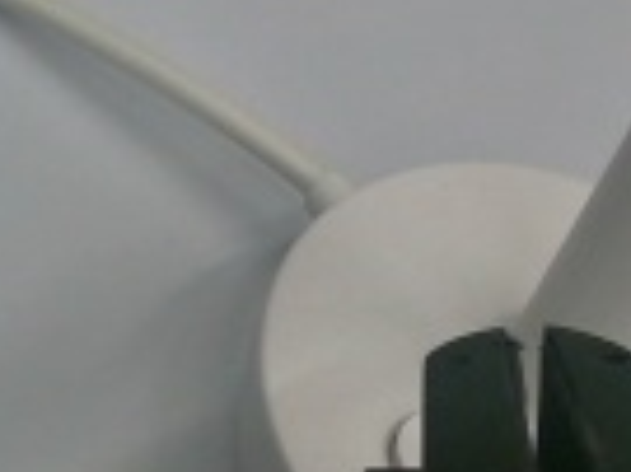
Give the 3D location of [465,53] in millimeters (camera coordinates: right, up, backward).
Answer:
(39, 47, -266)

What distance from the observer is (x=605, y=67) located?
10.84 inches

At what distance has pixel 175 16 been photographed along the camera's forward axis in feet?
0.830

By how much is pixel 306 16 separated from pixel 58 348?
0.375ft

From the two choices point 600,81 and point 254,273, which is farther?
point 600,81

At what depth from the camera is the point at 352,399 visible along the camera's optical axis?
0.157 m

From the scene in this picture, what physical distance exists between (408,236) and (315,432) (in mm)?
44

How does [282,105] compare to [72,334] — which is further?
[282,105]

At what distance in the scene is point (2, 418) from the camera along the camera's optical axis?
0.177m

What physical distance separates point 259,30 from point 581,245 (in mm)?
136

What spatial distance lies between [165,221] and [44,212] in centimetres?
2.3

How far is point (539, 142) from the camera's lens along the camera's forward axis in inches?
9.87

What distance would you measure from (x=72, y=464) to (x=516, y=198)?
9.2 cm

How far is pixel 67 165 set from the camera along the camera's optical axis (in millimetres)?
216

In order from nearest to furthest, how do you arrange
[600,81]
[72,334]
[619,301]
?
[619,301], [72,334], [600,81]

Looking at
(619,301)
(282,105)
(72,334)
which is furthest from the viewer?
(282,105)

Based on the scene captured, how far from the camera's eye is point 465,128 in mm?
248

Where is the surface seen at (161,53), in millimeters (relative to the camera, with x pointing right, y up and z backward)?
(-34, 41, -243)

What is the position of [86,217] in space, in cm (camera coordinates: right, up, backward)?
(-4.4, 0.3, -20.9)

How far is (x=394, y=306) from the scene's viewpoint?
16.9 centimetres

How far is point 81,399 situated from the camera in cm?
18.2

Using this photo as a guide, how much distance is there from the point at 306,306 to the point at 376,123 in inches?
3.42
